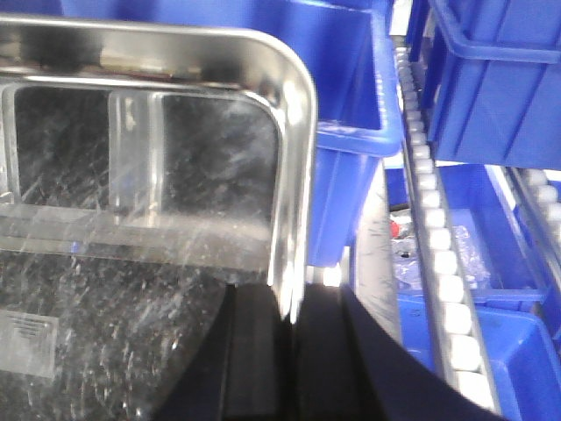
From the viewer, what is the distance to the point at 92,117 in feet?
0.596

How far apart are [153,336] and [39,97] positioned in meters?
0.120

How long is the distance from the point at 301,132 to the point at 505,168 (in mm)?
543

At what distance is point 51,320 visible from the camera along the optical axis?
0.172 meters

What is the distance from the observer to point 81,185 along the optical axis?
0.175m

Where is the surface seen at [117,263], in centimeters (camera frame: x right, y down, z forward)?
(-6.4, 2.7, 17.0)

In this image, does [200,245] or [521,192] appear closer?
[200,245]

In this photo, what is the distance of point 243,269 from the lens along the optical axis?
165mm

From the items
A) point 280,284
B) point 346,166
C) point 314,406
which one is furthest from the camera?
point 346,166

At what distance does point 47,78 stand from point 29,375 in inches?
5.12

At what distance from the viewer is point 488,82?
0.541 meters

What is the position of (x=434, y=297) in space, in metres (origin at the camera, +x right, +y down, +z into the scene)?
(0.156, 0.104, 0.446)

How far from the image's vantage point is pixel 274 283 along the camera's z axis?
0.600ft

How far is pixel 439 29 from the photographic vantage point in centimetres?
58.8

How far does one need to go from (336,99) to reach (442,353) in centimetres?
40.7

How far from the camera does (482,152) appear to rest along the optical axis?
2.005 feet

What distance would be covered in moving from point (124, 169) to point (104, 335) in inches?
2.49

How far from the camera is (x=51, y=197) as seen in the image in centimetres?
18.1

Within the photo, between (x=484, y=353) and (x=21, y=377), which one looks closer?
(x=21, y=377)

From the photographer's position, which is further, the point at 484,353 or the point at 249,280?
the point at 484,353

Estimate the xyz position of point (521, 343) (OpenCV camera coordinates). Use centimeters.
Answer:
(49.0, 30.3, 89.8)

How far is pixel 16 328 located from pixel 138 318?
63 millimetres

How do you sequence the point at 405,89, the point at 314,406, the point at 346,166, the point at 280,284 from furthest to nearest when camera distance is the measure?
the point at 405,89 → the point at 346,166 → the point at 280,284 → the point at 314,406
